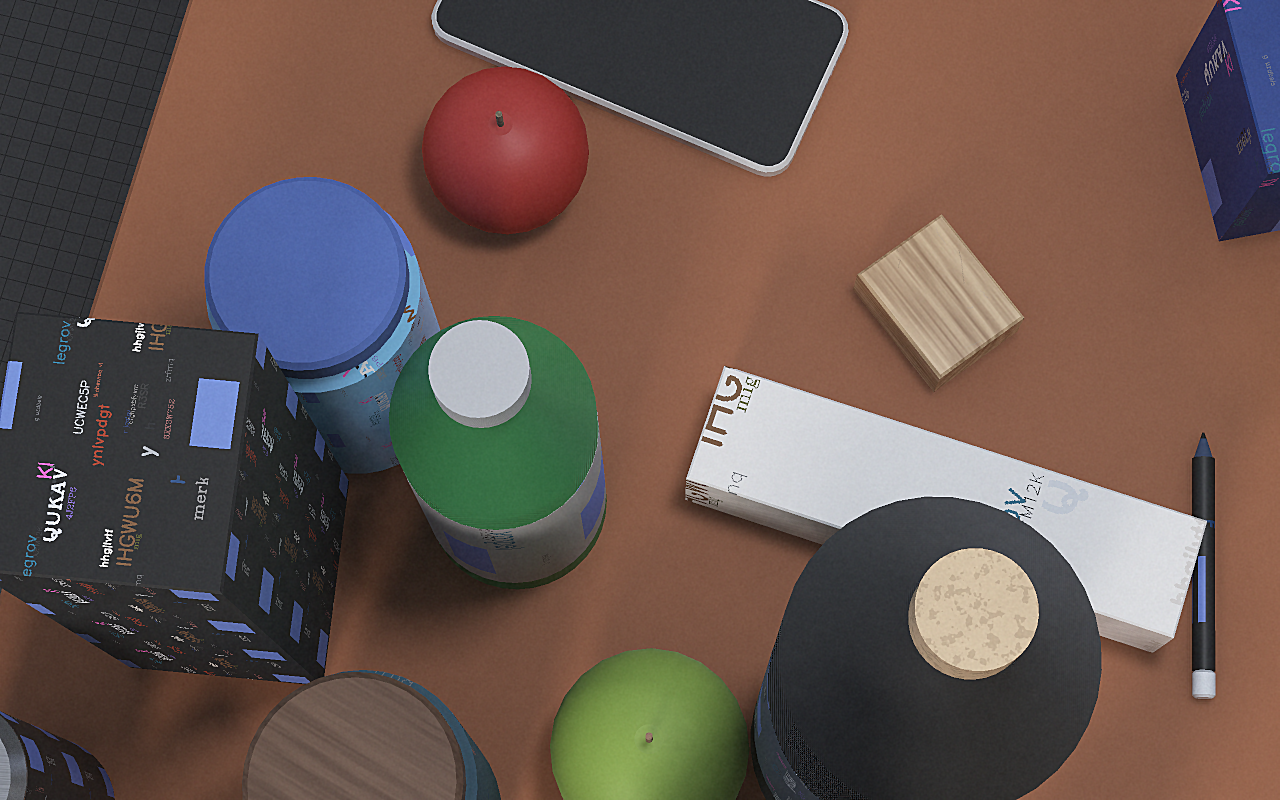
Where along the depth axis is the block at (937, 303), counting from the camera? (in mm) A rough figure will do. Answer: 902 mm
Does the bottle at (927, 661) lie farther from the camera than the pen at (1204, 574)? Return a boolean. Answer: false
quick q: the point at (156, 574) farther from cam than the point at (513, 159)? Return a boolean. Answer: false
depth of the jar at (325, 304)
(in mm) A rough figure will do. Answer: 770 mm
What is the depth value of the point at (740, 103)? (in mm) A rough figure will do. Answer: 937 mm
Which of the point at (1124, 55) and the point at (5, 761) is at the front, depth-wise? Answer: the point at (5, 761)
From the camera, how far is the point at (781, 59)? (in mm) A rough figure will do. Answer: 941 mm
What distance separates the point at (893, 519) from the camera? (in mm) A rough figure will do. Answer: 656 mm
